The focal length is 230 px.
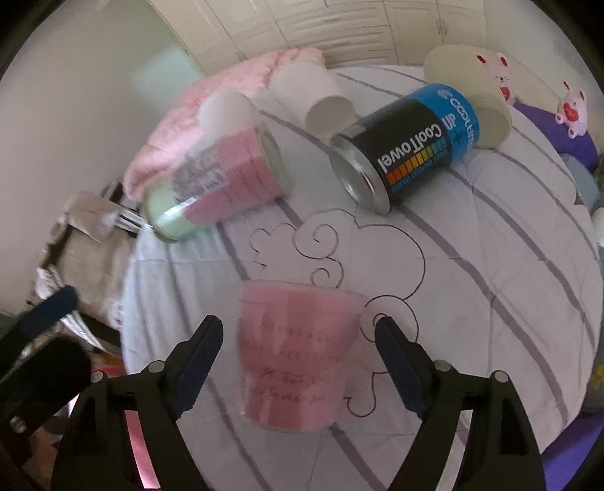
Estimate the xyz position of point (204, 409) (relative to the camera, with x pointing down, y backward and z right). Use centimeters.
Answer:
(11.5, -14.0, -7.1)

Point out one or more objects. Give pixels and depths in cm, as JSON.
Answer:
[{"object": "cloud doodle", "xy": [339, 246], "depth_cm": 15.9}]

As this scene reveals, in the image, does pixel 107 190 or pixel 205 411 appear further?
pixel 107 190

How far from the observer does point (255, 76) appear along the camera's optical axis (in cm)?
82.7

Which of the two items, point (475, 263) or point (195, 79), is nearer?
point (475, 263)

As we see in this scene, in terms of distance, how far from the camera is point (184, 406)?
64 millimetres

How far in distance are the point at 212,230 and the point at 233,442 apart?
18.5 centimetres

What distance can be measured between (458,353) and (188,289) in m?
0.213

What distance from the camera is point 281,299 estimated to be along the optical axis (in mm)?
93

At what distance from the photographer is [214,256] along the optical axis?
198 millimetres

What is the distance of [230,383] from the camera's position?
14.4 cm

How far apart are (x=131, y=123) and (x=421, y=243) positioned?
2.895m

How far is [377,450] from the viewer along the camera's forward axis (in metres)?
0.094

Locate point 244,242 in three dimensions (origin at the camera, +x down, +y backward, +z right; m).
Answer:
(-0.014, -0.193, -0.045)

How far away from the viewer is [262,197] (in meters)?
0.180

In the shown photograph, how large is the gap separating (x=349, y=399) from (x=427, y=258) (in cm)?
9.9

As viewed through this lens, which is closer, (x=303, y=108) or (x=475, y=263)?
(x=475, y=263)

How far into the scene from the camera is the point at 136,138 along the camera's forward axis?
1.860m
